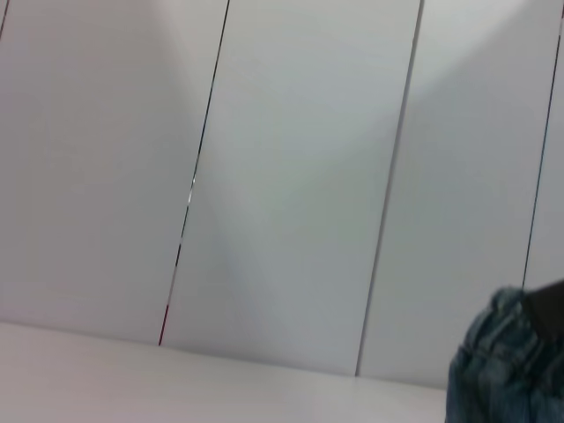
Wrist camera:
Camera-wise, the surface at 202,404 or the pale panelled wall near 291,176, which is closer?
surface at 202,404
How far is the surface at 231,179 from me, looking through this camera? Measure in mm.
1037
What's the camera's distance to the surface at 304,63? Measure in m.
1.081
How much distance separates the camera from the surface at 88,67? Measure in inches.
38.9
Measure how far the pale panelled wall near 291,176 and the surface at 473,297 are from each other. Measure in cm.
47.6
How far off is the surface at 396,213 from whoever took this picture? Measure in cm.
111.9
